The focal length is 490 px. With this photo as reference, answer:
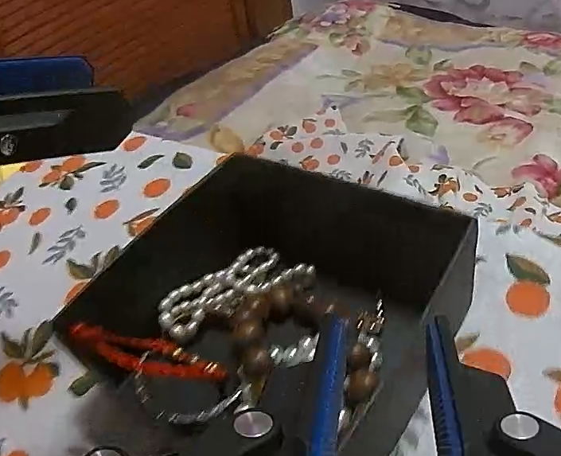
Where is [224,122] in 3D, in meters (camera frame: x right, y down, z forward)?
(-0.109, -0.195, 0.909)

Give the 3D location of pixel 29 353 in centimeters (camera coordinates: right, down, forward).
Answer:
(-14.9, 7.2, 25.2)

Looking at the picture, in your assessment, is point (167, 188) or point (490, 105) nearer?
point (167, 188)

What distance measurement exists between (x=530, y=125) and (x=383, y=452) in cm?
81.8

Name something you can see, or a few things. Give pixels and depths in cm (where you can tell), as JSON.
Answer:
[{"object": "pearl necklace", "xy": [222, 292]}, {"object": "black open box", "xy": [309, 216], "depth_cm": 23.2}, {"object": "brown wooden bead bracelet", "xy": [270, 320]}, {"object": "floral quilt", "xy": [548, 105], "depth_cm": 84.7}, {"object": "red cord bracelet", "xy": [134, 352]}]

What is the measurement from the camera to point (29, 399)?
228 mm

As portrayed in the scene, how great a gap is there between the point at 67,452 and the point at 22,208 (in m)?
0.23

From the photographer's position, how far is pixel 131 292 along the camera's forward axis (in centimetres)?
21.5

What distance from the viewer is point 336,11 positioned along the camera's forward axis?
130.6 centimetres

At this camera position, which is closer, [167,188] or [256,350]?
[256,350]

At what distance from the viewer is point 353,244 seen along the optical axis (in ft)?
0.73

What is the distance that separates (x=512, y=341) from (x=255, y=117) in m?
0.80

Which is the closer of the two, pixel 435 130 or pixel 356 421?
pixel 356 421

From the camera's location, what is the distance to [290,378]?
0.10m

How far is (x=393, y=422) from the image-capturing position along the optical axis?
0.16m

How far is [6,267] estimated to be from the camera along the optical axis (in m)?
0.32

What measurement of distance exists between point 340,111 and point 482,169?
33.4 cm

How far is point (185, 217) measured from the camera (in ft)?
0.75
